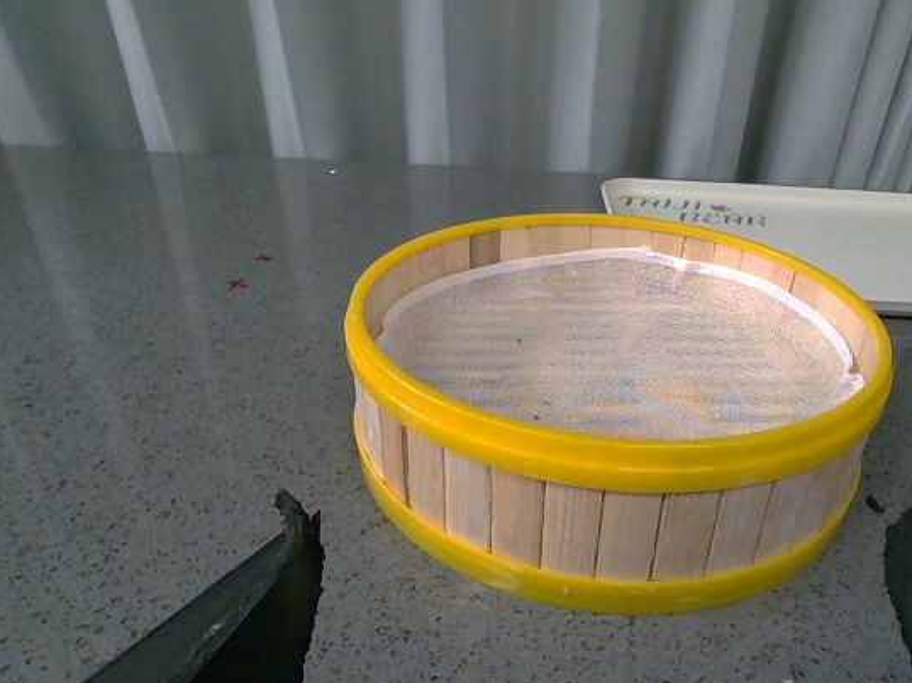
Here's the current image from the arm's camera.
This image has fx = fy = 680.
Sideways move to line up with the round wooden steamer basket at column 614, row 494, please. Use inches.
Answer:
Around 0.5 in right.
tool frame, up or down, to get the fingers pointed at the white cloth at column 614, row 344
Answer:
It's down.
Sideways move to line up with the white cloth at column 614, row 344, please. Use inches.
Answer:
Around 1.1 in right.
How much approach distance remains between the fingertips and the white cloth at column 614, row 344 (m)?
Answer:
It's 0.217 m.
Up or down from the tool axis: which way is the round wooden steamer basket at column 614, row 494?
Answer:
It's down in the gripper's frame.
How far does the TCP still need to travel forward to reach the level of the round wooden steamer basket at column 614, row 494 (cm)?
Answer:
Still 8.0 cm.
